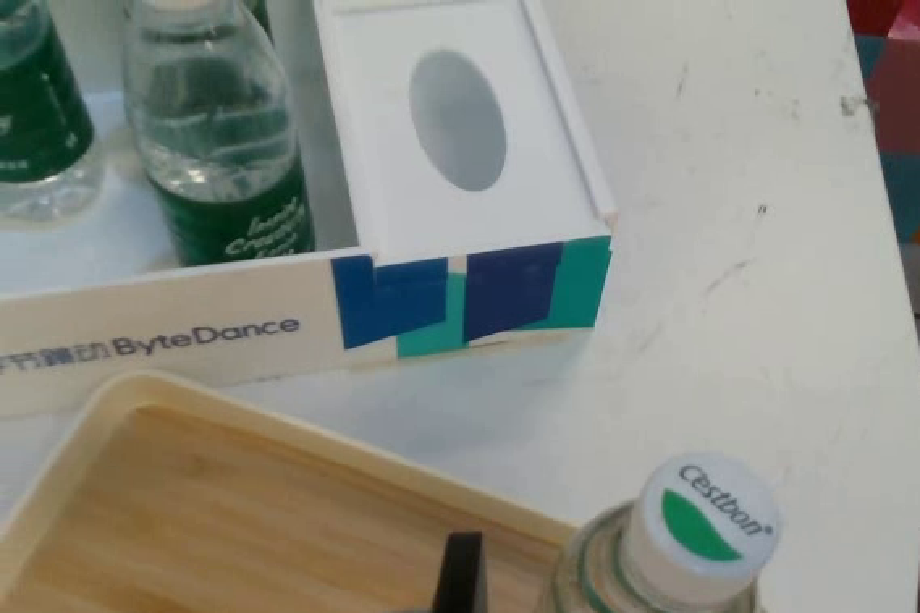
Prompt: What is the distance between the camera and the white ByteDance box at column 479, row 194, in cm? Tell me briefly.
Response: Maybe 41.1 cm.

